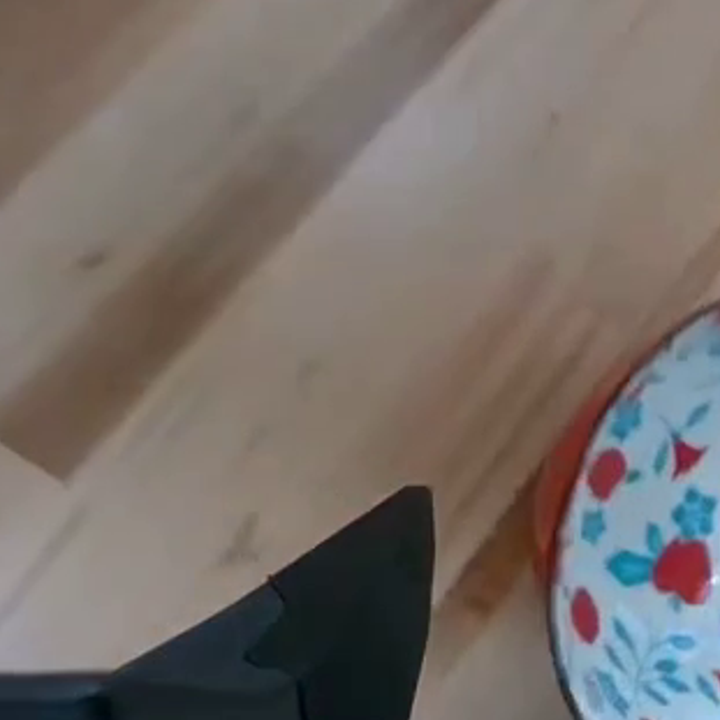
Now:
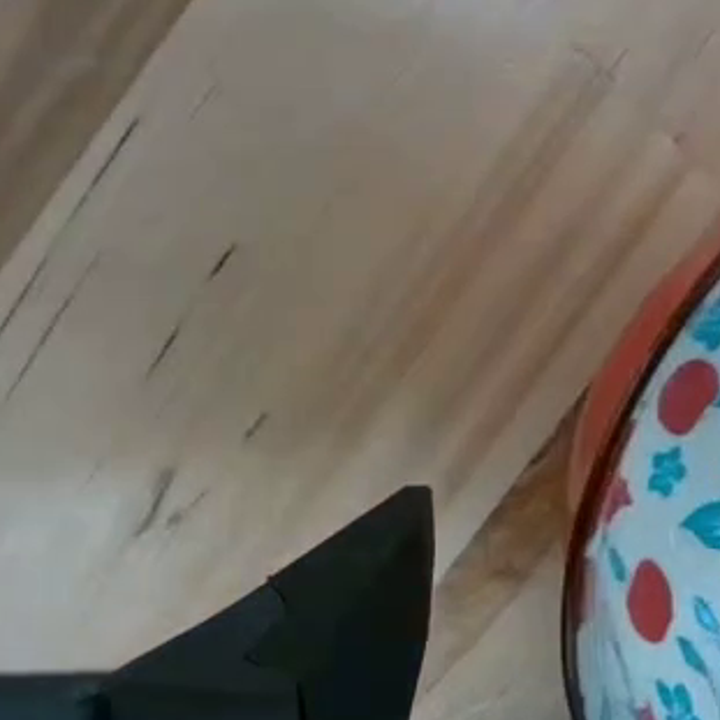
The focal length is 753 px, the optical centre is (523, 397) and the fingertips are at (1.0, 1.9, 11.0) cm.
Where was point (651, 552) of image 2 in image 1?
[584, 582]
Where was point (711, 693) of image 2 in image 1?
[628, 680]
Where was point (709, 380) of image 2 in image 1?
[620, 463]
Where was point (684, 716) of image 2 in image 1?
[612, 692]
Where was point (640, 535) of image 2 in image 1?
[577, 570]
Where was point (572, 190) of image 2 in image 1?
[530, 337]
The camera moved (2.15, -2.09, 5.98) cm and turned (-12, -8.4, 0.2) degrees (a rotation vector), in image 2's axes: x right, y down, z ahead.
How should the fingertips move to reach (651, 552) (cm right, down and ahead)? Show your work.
Same point in image 1: (584, 582)
Lens distortion: small
Corrected for the turn = (584, 582) rotated by (12, 8.4, -0.2) degrees = (695, 422)
Shift in y = 422 - 552 = -130 px
Pixels from centre = 422 - 397 = 25 px
Depth = (focal length · move down - pixels from centre · move ahead) / shift = (753 · (-2.09) - 25 · 5.98) / (-130) = (-1573.77 - 149.5) / (-130) = -1723.27 / (-130) = 13.3 cm
Right of the camera = (x - centre x) · depth / focal length = (651 - 523) · 13.3 / 753 = 2.3 cm
Down from the camera = (y - centre y) · depth / focal length = (552 - 397) · 13.3 / 753 = 2.7 cm
From the fingertips = (right, down, depth) - fingertips = (2.3, 2.7, 13.3) - (1.0, 1.9, 11.0) = (1.3, 0.8, 2.3) cm
Between the fingers? no
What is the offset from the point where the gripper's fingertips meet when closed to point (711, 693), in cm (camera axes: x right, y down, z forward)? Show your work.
Same point in image 1: (628, 680)
Lens distortion: small
Corrected for the turn = (628, 680) rotated by (12, 8.4, -0.2) degrees = (736, 516)
Shift in y = 516 - 693 = -177 px
Pixels from centre = 516 - 397 = 119 px
Depth = (focal length · move down - pixels from centre · move ahead) / shift = (753 · (-2.09) - 119 · 5.98) / (-177) = (-1573.77 - 711.62) / (-177) = -2285.39 / (-177) = 12.9 cm
Right of the camera = (x - centre x) · depth / focal length = (711 - 523) · 12.9 / 753 = 3.2 cm
Down from the camera = (y - centre y) · depth / focal length = (693 - 397) · 12.9 / 753 = 5.1 cm
From the fingertips = (right, down, depth) - fingertips = (3.2, 5.1, 12.9) - (1.0, 1.9, 11.0) = (2.2, 3.2, 1.9) cm
Between the fingers? no
